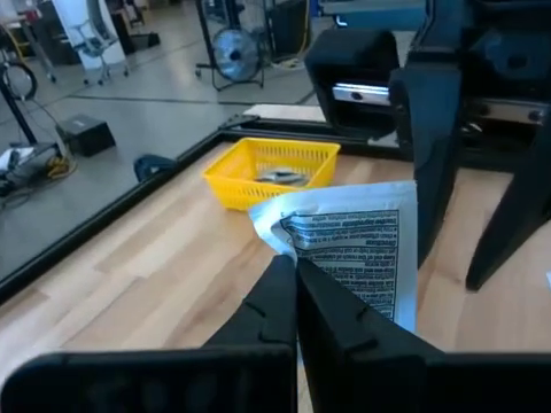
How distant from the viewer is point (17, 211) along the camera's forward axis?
96.49 inches

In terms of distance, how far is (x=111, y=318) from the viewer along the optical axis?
1.226 ft

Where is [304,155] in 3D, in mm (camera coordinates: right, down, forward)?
(40, -70, 513)

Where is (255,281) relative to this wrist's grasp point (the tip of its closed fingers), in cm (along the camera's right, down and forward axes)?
(-2.8, 5.8, 27.6)

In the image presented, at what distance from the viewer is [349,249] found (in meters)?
0.110

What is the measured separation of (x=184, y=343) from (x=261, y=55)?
3.835 metres

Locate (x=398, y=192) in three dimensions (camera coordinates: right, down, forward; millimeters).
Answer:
(36, -4, 109)

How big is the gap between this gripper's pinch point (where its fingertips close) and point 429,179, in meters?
0.070

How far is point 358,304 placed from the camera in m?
0.076

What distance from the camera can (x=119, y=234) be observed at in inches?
19.59

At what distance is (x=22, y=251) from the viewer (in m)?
2.059

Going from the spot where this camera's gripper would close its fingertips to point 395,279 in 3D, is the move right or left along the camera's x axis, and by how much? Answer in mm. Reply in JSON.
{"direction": "right", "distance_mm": 29}

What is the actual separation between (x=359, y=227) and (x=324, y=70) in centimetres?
10.5

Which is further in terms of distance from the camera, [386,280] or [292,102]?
[292,102]

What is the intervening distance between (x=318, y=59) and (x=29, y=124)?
3977 millimetres

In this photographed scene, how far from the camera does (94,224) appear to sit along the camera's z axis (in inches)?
19.81

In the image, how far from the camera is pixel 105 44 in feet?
15.714

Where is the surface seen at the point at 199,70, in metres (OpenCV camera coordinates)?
(-0.950, -1.686, 4.588)

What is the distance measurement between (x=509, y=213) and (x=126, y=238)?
0.456 meters

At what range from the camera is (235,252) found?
0.427 m

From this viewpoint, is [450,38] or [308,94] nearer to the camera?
[450,38]

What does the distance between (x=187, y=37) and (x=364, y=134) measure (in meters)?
5.968

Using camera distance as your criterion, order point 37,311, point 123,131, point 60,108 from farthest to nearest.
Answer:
point 60,108, point 123,131, point 37,311

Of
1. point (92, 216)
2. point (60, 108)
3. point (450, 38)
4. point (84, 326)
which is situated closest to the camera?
point (450, 38)

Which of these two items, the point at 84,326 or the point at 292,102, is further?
the point at 292,102

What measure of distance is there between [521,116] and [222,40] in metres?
3.958

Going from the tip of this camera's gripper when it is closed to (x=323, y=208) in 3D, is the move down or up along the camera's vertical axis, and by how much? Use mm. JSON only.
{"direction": "up", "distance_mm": 19}
